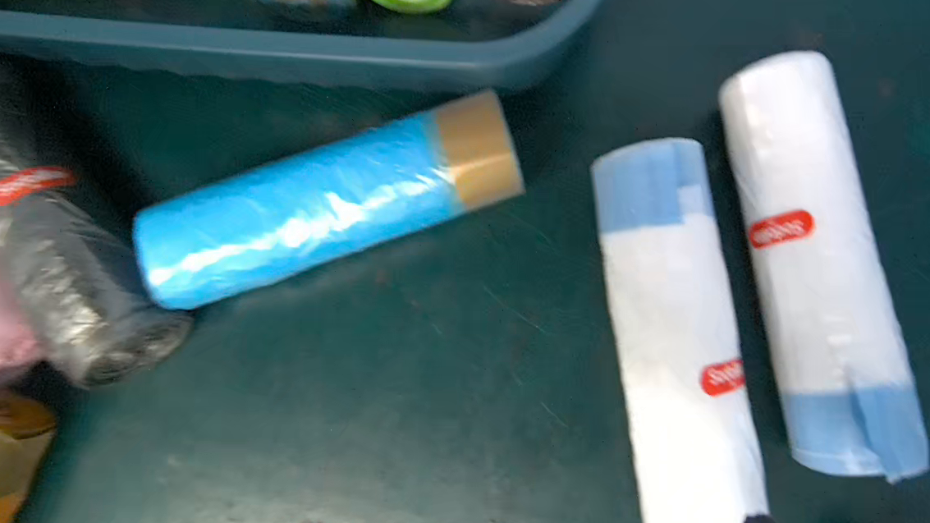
From where this photo was taken, how far away is the blue roll at [342, 198], in millimeters? A rough figure will do. Answer: 218 millimeters.
What would a ruler say the blue roll at [342, 198] is, lengthwise, in millimeters? A rough figure will do. Answer: 150 millimeters.
What's the camera depth reading for the white roll at [840, 359], in millimeters? A rough figure will do. Answer: 197 millimeters.
